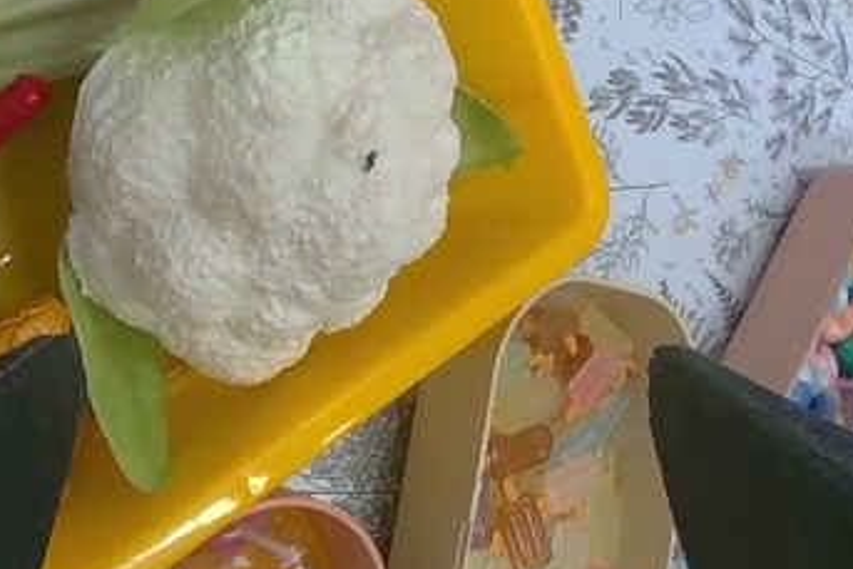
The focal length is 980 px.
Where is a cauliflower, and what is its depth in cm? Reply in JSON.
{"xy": [267, 140], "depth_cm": 20.7}
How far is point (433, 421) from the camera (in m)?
0.32
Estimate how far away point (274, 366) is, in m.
0.25
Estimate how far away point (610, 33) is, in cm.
38.7
